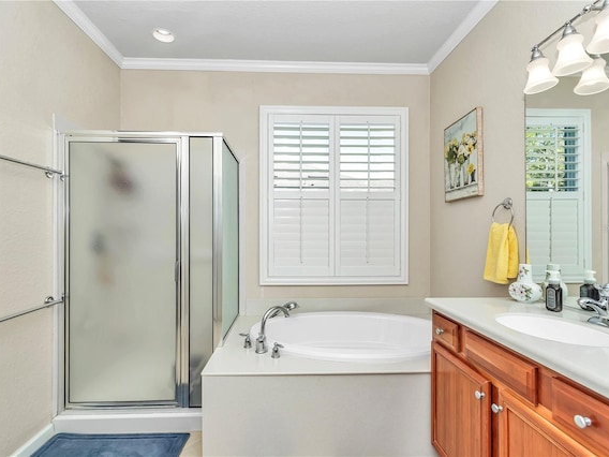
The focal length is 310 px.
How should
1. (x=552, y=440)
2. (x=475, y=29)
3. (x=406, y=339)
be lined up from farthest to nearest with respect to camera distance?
(x=406, y=339)
(x=475, y=29)
(x=552, y=440)

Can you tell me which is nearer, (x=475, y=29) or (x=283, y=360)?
(x=283, y=360)

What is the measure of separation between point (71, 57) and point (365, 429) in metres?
2.76

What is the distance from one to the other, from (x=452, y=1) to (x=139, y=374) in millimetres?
2972

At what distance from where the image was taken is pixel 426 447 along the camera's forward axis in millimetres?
1568

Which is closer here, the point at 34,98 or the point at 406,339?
the point at 34,98

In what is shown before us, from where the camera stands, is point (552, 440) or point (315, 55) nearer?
point (552, 440)

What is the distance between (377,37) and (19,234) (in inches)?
98.0

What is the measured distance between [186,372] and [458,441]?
1.51m

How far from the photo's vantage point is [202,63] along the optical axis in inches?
96.9

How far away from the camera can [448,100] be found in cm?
230

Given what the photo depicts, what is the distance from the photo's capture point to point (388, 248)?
102 inches

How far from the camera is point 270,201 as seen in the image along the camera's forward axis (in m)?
2.52

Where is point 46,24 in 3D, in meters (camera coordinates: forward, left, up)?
(1.68, 1.45, 1.15)

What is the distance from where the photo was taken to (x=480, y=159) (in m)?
1.86

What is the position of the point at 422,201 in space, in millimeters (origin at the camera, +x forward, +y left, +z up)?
(2617, -1004, 233)

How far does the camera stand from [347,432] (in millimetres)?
1547

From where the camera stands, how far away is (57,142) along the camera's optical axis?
5.76 ft

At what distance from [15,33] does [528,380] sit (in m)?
2.60

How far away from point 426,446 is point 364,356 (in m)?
0.53

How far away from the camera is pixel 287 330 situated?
240cm

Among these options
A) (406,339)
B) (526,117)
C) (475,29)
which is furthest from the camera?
(406,339)

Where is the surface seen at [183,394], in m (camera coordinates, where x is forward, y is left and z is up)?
(1.89, 0.75, -1.03)
